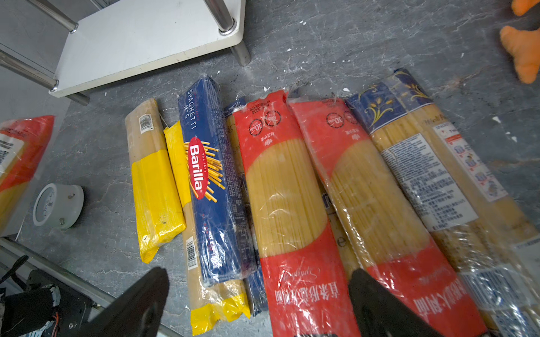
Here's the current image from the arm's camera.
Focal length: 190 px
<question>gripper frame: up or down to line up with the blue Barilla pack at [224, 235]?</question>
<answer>Move the gripper down.</answer>
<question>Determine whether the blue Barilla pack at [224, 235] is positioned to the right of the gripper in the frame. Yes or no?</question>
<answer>No</answer>
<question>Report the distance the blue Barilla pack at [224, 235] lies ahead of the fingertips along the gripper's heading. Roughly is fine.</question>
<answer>0.10m in the pointing direction.</answer>
